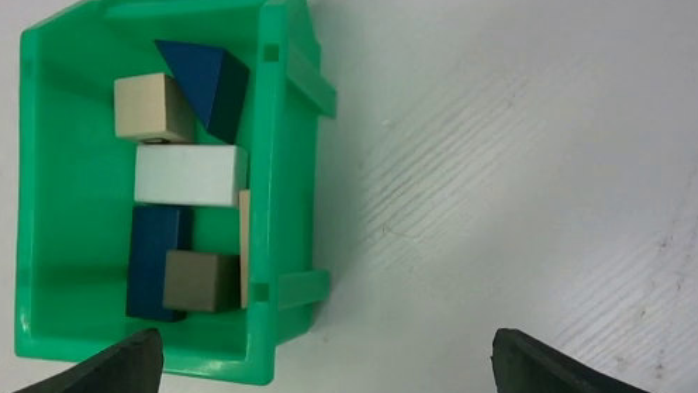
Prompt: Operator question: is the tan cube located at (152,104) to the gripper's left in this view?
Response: yes

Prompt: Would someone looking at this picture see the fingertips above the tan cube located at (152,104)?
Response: no

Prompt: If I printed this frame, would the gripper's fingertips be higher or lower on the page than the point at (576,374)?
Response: higher

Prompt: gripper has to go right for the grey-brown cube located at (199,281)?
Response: no

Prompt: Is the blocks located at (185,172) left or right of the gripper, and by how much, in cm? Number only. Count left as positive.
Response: 7.2

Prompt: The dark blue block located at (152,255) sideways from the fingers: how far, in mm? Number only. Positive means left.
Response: 88

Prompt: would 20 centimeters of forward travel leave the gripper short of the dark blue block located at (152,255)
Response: no

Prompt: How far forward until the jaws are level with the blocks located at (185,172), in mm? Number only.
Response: 126

